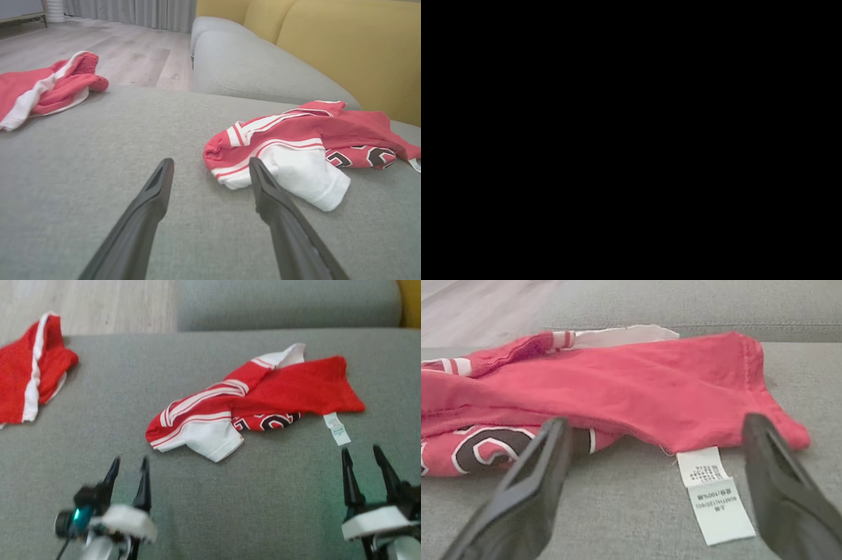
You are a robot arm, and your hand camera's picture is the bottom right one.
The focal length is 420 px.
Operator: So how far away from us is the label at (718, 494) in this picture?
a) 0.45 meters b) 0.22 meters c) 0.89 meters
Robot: b
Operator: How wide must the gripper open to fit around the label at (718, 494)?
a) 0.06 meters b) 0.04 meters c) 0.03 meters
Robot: c
